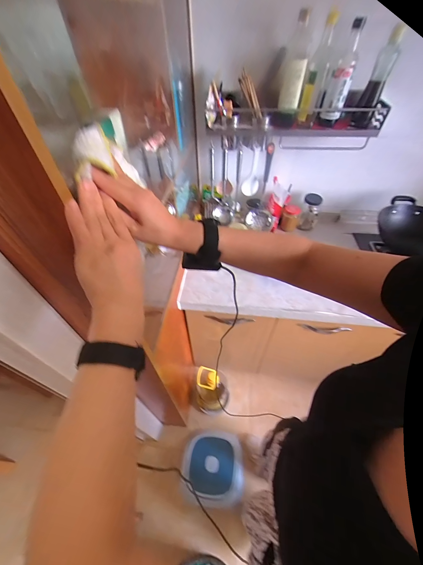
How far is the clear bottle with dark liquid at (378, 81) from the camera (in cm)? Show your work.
Edge pixels: (402, 22), (356, 127)
Real size ~ 36.6 cm
Size in the image = sqrt((402 - 356)**2 + (127 - 22)**2) = 115 px
Focal length ~ 230 px
Distance = focal length * real size / size in the image = 230 * 36.6 / 115 = 73.2 cm
